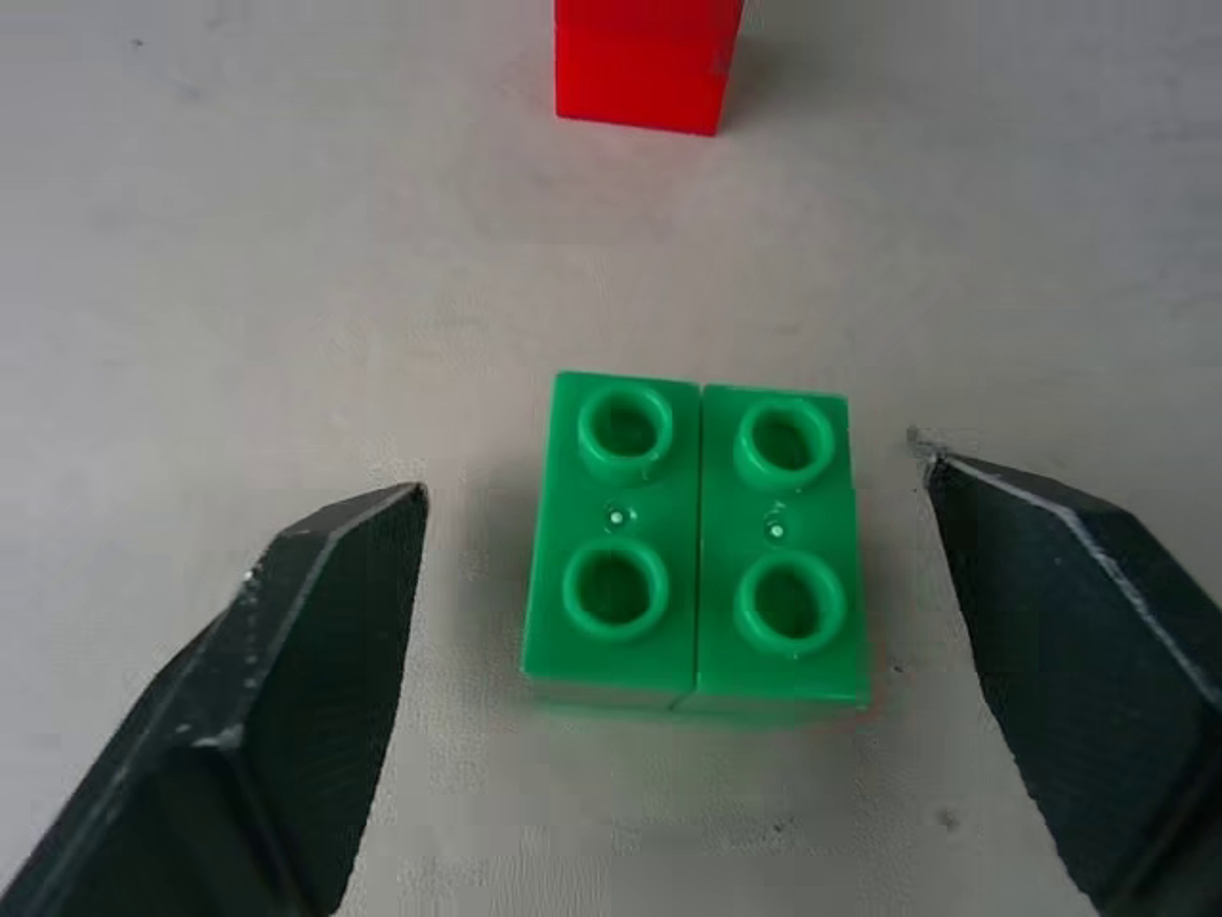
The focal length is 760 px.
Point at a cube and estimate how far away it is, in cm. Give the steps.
Location: (608, 639)
Opposite edges: (537, 534), (695, 546)
Size in the image = sqrt((695 - 537)^2 + (546 - 534)^2) = 158 px
Physical size: about 1.7 cm
Distance = focal length * physical size / size in the image = 760 * 1.7 / 158 = 8.2 cm
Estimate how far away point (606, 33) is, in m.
0.125
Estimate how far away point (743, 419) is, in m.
0.086
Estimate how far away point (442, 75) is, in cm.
14.2
